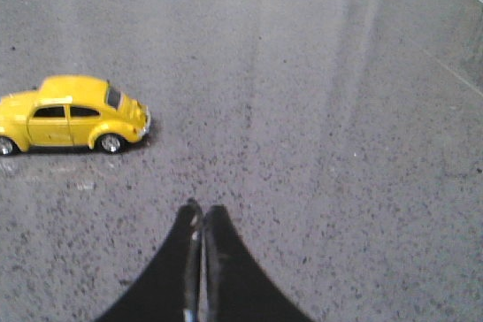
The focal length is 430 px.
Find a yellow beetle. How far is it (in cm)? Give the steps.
Pixel: (74, 109)
Edge pixels: (65, 75), (66, 145)
Span in the image = sqrt((66 - 65)^2 + (145 - 75)^2) = 70 px
Physical span: about 4.8 cm
Depth = focal length * physical span / span in the image = 430 * 4.8 / 70 = 29.5 cm
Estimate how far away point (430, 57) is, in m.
0.43
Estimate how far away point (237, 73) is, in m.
0.40
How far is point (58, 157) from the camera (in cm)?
29.0
